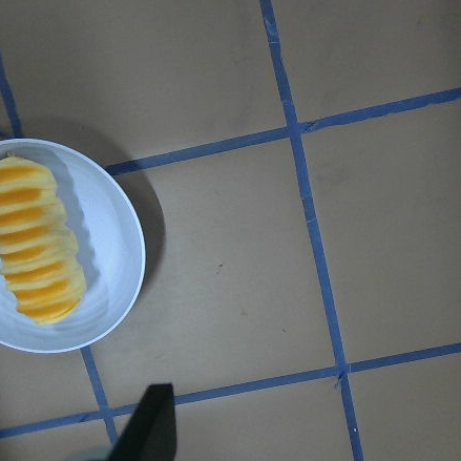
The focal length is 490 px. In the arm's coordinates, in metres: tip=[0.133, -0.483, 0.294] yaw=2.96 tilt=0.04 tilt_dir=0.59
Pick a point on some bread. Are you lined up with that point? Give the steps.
Bread: at (30, 239)
Spot straight below the gripper: (306, 233)
Offset right in the picture ≈ -0.237 m
Offset up in the picture ≈ 0.007 m
Picture right, in the arm's axes = (cos(yaw), sin(yaw)) = (cos(2.96), sin(2.96)) = (-0.984, 0.181)
Picture up, in the arm's axes = (-sin(yaw), cos(yaw)) = (-0.181, -0.984)
Move = offset right × picture right + offset up × picture up = -0.237 × (-0.984, 0.181) + 0.007 × (-0.181, -0.984) = (0.232, -0.050) m
Goal = tip + move = (0.133, -0.483) + (0.232, -0.050) = (0.365, -0.533) m
Length of the move = √(0.232² + (-0.050)²) = 0.237 m
Lined up (within 0.02 m)? 0.237 ≥ 0.02, so no
